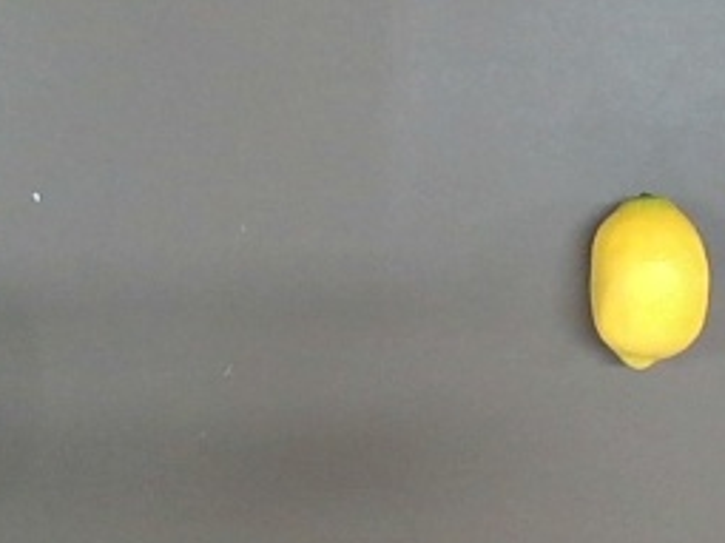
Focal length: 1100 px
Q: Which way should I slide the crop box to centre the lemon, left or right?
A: right
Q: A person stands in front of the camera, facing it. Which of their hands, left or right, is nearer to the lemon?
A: left
